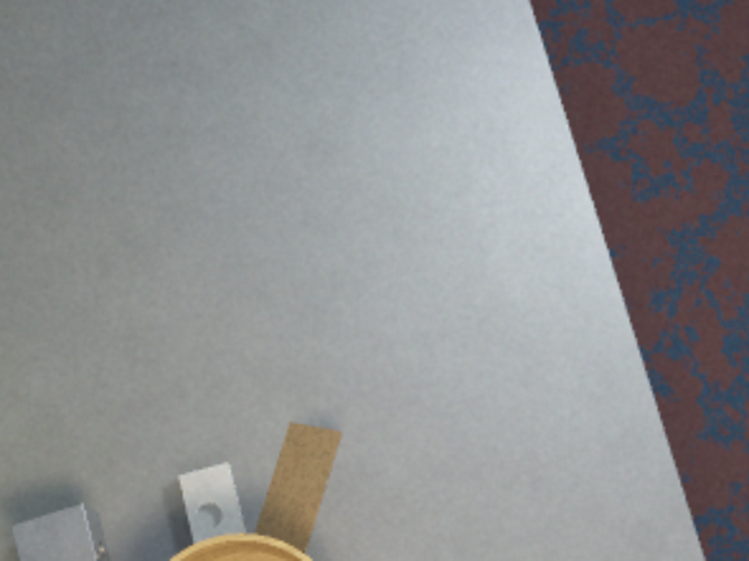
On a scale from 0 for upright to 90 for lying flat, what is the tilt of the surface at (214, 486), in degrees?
90°
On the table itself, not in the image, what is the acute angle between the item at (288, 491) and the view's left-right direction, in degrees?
74°
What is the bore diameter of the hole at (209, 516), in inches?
1 inch
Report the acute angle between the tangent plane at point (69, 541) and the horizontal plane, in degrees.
0°
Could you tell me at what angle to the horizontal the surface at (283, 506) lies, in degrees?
35°
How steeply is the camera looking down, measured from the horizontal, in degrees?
73°
